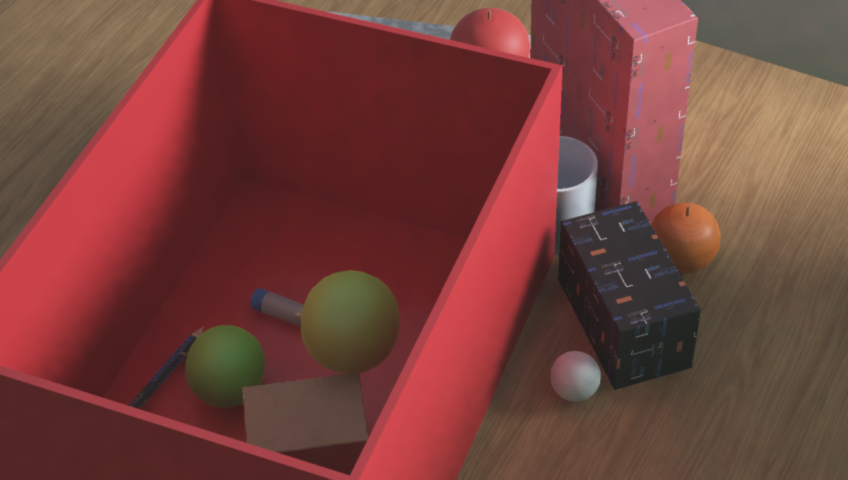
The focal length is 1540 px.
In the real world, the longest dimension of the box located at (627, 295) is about 144 millimetres.
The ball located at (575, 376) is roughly 38 millimetres across.
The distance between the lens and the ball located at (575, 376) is 1195 millimetres.
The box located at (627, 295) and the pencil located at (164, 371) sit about 376 millimetres from each other.
